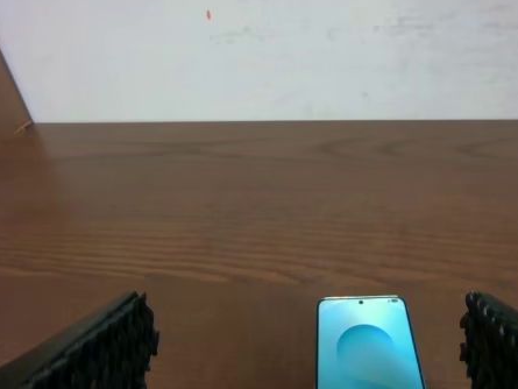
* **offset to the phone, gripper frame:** 3.6 cm to the right, 14.7 cm down and 10.7 cm forward
